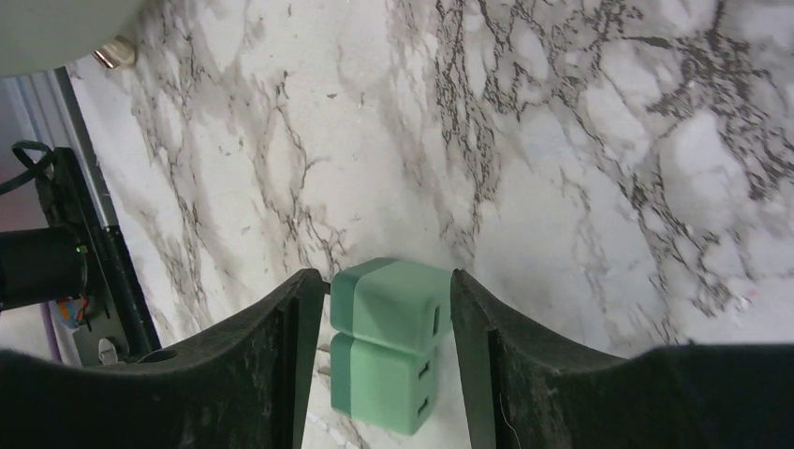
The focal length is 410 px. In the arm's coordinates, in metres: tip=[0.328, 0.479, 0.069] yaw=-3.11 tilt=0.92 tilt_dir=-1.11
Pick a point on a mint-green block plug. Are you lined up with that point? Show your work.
Mint-green block plug: pixel (381, 376)
Spot straight below the gripper: (438, 261)
Offset right in the picture: about -0.018 m
Offset up in the picture: about -0.050 m
Picture right, in the arm's axes = (cos(yaw), sin(yaw)) = (cos(-3.11), sin(-3.11)) = (-1.000, -0.032)
Picture up, in the arm's axes = (-sin(yaw), cos(yaw)) = (0.032, -1.000)
Move = offset right * picture right + offset up * picture up = -0.018 * (-1.000, -0.032) + (-0.050) * (0.032, -1.000) = (0.016, 0.051) m
Target = tip + move = (0.328, 0.479) + (0.016, 0.051) = (0.344, 0.530) m
Distance to move = sqrt(0.016^2 + 0.051^2) = 0.053 m
Lined up (within 0.02 m)? 0.053 >= 0.02, so no
